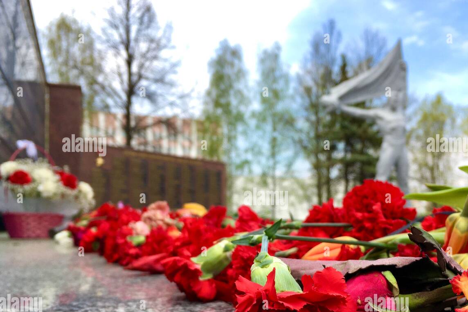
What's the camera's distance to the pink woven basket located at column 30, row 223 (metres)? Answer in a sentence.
The distance from the camera to the pink woven basket located at column 30, row 223 is 2.45 meters.

